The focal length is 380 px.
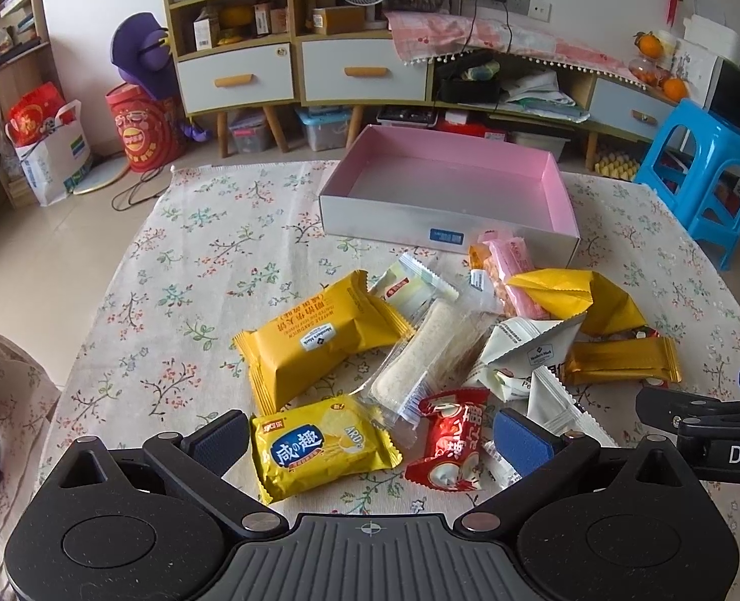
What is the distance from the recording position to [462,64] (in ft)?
3.004

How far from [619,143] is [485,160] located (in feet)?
3.801

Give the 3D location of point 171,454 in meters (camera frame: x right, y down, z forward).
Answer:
(-0.049, 0.037, 0.078)

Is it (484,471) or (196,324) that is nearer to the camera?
(484,471)

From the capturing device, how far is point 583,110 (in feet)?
3.204

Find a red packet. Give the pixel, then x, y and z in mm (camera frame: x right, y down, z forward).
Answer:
(452, 440), at (51, 85, 215)

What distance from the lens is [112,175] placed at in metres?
1.176

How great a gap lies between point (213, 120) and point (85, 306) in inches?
29.33

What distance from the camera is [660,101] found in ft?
2.898

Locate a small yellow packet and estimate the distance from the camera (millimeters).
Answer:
(317, 450), 215 millimeters

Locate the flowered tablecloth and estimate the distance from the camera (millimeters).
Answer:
(181, 257), 367 millimeters

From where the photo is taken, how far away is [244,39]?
36.17 inches

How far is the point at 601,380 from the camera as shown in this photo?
243mm

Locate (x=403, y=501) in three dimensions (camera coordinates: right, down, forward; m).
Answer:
(0.021, 0.124, 0.208)

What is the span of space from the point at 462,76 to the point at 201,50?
0.791m

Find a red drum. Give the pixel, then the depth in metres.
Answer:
(146, 126), 1.064 metres

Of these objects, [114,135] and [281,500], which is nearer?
[281,500]

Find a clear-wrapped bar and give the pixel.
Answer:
(417,362)

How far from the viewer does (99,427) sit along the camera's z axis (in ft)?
0.770

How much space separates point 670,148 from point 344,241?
1444 mm

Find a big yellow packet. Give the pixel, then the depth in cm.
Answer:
(317, 342), 24.7 cm

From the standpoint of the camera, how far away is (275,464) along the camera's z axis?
0.678 ft
